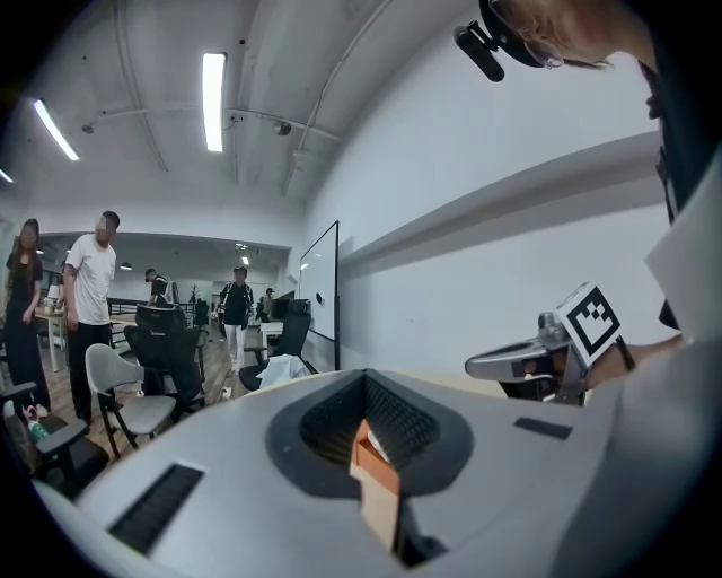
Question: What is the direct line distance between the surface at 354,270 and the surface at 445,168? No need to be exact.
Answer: 1.1 meters

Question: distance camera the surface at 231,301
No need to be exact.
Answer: 2.2 meters

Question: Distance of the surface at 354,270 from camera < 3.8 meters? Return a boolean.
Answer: True

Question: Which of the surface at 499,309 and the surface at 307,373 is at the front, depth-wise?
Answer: The surface at 499,309

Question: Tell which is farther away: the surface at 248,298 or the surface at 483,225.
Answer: The surface at 248,298

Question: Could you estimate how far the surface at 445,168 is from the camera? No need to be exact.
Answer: 0.6 meters

